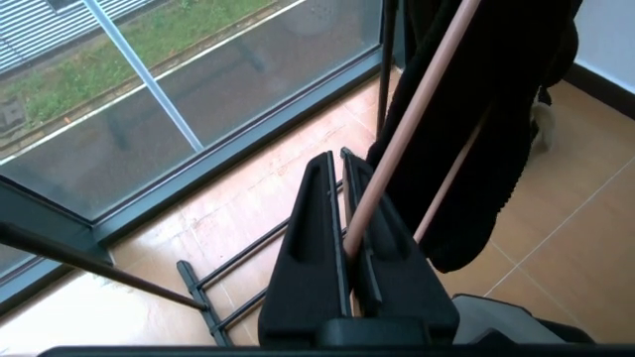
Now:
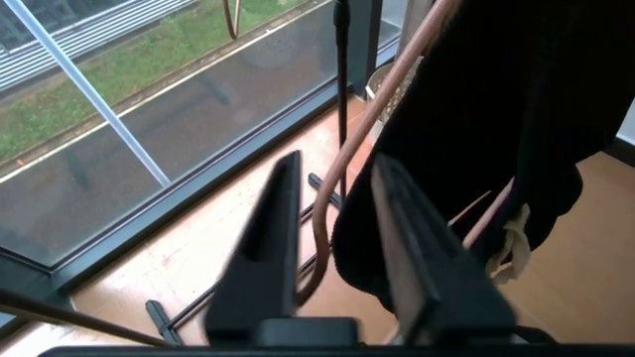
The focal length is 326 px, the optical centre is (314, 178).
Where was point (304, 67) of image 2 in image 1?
[343, 35]
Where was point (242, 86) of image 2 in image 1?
[279, 53]
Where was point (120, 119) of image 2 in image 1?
[157, 82]
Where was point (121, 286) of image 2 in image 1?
[155, 244]
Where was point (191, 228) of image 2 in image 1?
[222, 194]
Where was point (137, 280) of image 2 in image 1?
[169, 240]
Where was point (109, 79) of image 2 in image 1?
[147, 40]
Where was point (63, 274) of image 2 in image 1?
[103, 228]
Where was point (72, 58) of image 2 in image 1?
[114, 19]
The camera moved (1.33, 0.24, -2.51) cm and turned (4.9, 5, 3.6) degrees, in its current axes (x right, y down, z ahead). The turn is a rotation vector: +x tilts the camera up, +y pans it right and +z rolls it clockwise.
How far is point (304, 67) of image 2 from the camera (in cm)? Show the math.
Match in image 1: (343, 35)
Lens distortion: small
With the camera's turn undone = (343, 35) rotated by (-4.9, -5, -3.6) degrees = (306, 67)
Parallax in x = 306 − 304 = 2 px, too small to triangulate
Depth ≈ 147.0 cm
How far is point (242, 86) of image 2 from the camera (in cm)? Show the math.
Match in image 1: (279, 53)
Lens distortion: small
With the camera's turn undone = (279, 53) rotated by (-4.9, -5, -3.6) degrees = (244, 86)
Parallax in x = 244 − 242 = 2 px, too small to triangulate
Depth ≈ 128.6 cm
